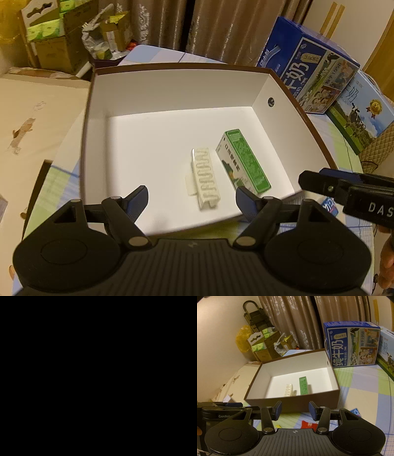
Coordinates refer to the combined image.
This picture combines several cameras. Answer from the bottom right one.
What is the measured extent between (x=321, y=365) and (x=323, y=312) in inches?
44.13

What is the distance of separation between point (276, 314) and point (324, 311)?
3.153 ft

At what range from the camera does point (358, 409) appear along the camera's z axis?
0.905ft

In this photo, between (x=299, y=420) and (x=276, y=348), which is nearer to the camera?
(x=299, y=420)

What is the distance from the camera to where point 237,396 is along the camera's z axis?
3.291 ft

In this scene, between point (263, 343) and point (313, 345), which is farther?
point (313, 345)

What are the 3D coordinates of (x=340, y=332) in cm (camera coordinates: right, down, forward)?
(18.9, -20.4, 31.3)

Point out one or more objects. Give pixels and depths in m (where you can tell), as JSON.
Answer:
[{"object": "green carton", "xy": [304, 385], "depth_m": 0.365}, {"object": "small blue-and-white pack", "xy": [355, 412]}, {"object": "red packet", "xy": [308, 424], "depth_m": 0.287}, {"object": "pale ridged strip", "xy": [288, 390], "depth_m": 0.389}]

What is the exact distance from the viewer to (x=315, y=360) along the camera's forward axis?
453mm

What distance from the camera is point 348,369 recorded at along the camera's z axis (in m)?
0.427

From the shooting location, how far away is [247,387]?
107.8cm

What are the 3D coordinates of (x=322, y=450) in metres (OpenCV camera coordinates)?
(0.015, 0.038, 0.038)

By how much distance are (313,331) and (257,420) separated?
4.968 ft

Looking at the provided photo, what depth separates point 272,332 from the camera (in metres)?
1.329

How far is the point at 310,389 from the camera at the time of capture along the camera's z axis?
41.4 centimetres

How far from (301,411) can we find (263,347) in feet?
3.475

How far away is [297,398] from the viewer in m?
0.270

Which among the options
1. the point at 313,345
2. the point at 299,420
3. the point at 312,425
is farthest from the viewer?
the point at 313,345
